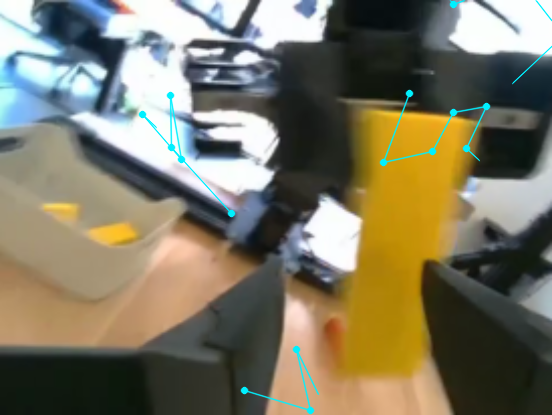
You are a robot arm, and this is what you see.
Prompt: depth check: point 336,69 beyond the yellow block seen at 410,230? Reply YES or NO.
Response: YES

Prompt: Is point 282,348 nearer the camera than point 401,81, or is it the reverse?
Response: Point 401,81

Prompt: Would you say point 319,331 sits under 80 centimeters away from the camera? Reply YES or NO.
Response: YES

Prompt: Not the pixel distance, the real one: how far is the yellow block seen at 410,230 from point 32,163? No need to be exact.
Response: About 49 centimeters

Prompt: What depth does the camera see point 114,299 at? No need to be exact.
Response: About 42 centimeters

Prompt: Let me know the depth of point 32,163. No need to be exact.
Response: About 47 centimeters

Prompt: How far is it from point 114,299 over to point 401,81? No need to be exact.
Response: About 37 centimeters

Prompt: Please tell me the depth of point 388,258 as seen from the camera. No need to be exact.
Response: About 12 centimeters

